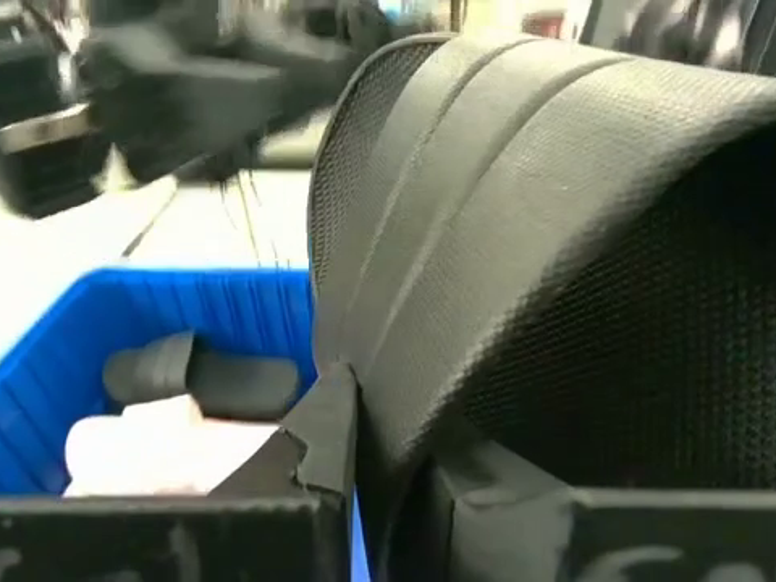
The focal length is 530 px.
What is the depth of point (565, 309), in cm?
13.6
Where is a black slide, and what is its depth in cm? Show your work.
Position in the image: (241, 387)
Edges: (106, 361), (298, 388)
Apparent size = √((298 - 106)² + (388 - 361)²) = 194 px
Actual size ≈ 23.0 cm
Depth = focal length · actual size / apparent size = 530 · 23.0 / 194 = 62.8 cm
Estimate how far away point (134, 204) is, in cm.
306.7
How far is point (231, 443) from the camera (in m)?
0.535
